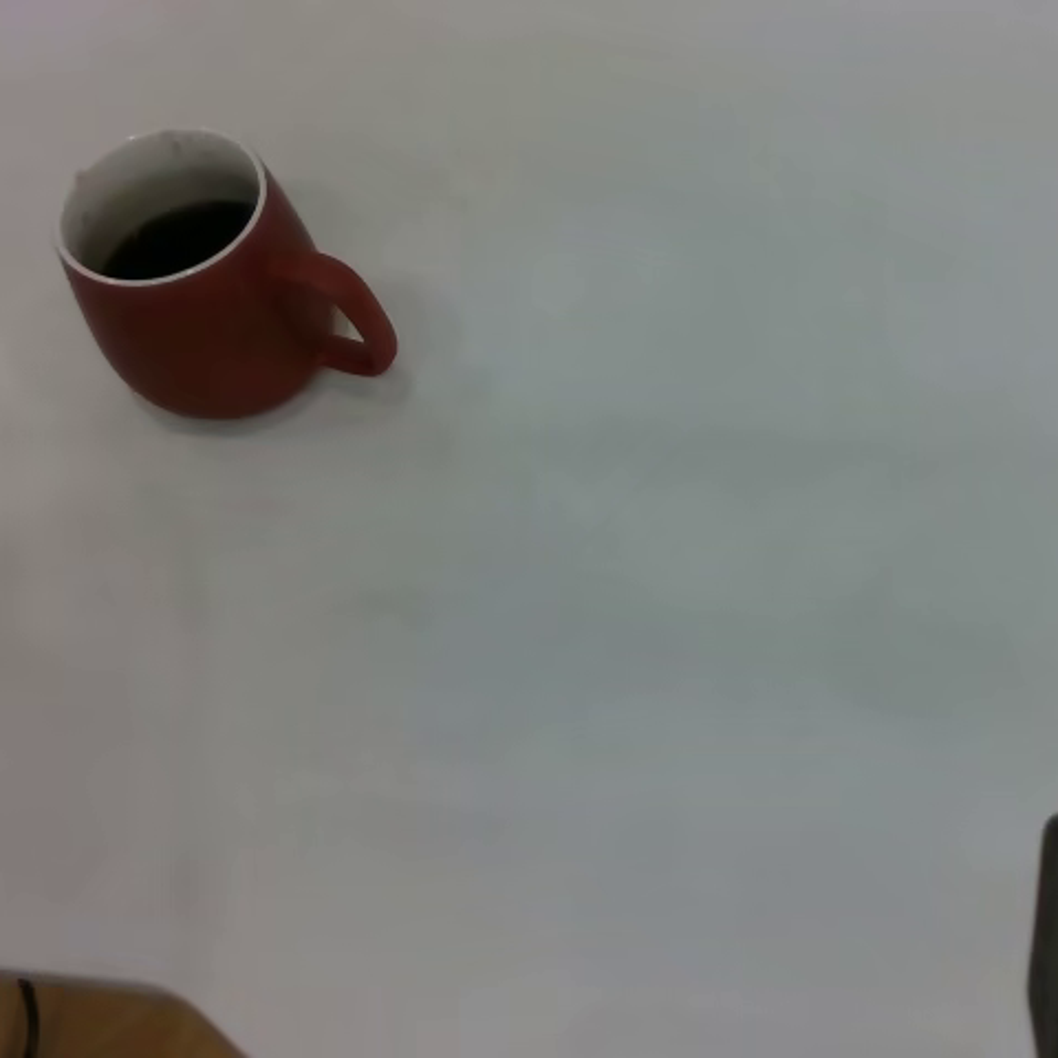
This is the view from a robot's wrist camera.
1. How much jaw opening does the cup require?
About 9.3 cm
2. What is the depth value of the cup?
About 52.3 cm
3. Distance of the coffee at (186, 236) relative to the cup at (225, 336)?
About 5.2 cm
